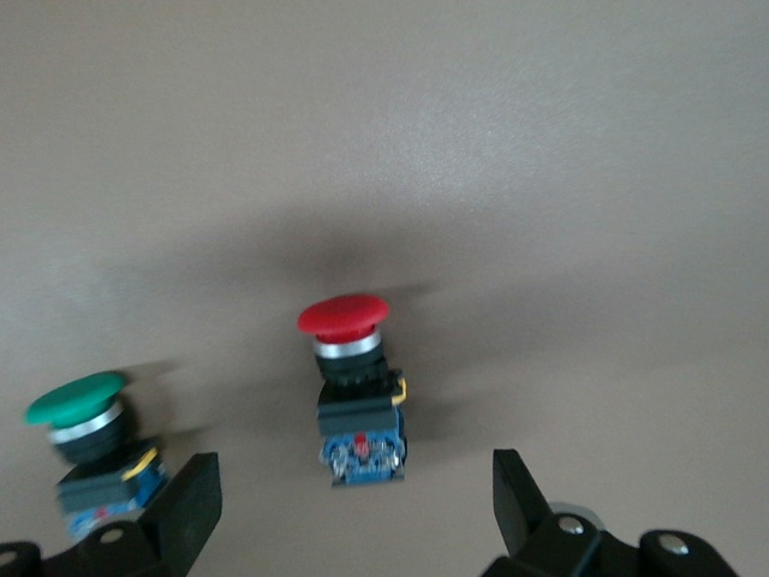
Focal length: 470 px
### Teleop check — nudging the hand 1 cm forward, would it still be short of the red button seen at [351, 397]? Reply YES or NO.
YES

